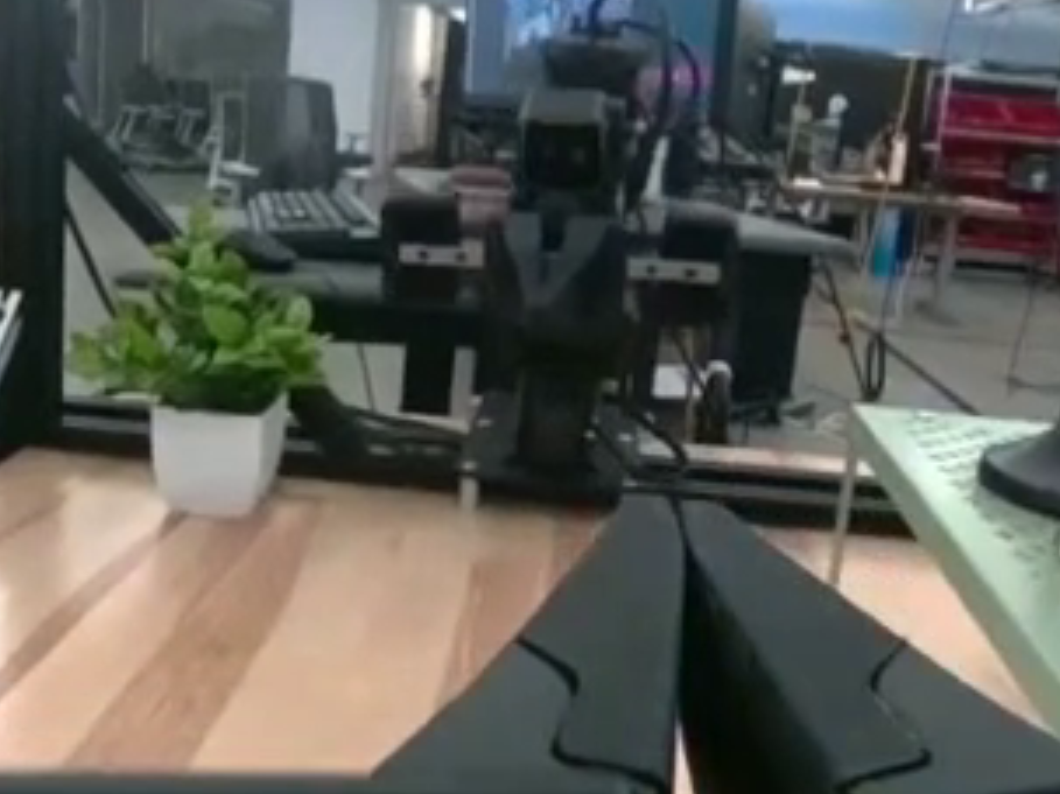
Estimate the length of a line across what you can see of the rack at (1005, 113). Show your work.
Actual span ≈ 77.0 cm
Edge pixels: (991, 262), (1009, 74)
Span in the image = √((1009 - 991)² + (262 - 74)²) = 189 px
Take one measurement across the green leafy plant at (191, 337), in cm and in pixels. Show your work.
Actual span ≈ 10.0 cm
Edge pixels: (141, 291), (266, 407)
Span in the image = √((266 - 141)² + (407 - 291)²) = 171 px
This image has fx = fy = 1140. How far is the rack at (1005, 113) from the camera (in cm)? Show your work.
Distance from the camera = focal length × actual span / span in the image = 1140 × 77.0 / 189 = 464.4 cm
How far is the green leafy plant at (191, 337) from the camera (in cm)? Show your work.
Distance from the camera = focal length × actual span / span in the image = 1140 × 10.0 / 171 = 66.7 cm
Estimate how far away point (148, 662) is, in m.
0.51
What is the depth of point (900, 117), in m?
4.62
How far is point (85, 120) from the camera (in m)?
0.74
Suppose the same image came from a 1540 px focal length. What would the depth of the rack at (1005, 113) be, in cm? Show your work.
Distance from the camera = focal length × actual span / span in the image = 1540 × 77.0 / 189 = 627.4 cm
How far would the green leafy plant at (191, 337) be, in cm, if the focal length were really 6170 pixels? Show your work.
Distance from the camera = focal length × actual span / span in the image = 6170 × 10.0 / 171 = 360.8 cm
